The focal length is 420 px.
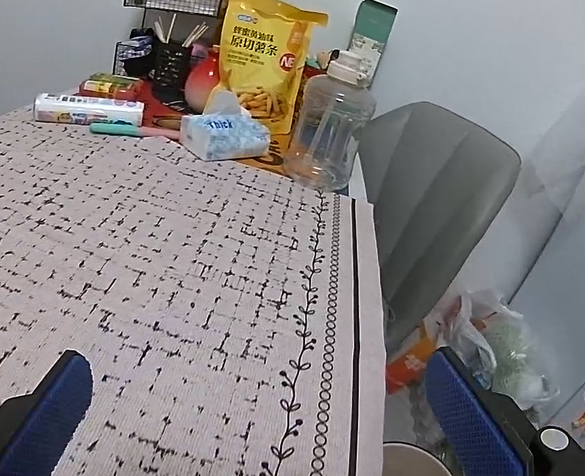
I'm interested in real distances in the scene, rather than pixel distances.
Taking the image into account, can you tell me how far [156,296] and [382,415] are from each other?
9.33 inches

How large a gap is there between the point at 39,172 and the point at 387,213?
31.24 inches

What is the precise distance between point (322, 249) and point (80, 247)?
0.970ft

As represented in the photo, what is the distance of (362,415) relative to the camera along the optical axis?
1.112 ft

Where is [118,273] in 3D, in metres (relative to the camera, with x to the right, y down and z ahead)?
(-0.172, 0.035, 0.391)

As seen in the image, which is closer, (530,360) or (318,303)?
(318,303)

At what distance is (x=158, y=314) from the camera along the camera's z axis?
0.365 meters

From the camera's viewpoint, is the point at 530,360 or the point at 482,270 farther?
the point at 482,270

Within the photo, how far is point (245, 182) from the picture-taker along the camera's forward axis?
0.637 meters

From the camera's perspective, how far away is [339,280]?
496mm

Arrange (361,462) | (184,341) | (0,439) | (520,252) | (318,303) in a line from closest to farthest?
1. (0,439)
2. (361,462)
3. (184,341)
4. (318,303)
5. (520,252)

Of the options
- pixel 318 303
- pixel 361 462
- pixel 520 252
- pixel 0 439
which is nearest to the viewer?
pixel 0 439

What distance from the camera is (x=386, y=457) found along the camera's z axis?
68.6 cm

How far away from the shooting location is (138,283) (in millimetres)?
388

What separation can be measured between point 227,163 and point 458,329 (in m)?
0.826

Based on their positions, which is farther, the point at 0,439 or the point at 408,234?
the point at 408,234

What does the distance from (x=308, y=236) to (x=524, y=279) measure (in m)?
1.080

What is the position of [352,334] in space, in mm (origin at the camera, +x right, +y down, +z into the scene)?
(62, 99, 423)

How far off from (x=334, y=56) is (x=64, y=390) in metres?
0.943

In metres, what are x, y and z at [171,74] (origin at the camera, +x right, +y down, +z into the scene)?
(-0.279, -0.386, 0.912)

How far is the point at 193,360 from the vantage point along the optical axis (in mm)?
334

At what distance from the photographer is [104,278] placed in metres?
0.379

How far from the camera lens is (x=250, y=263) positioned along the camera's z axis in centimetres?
47.2
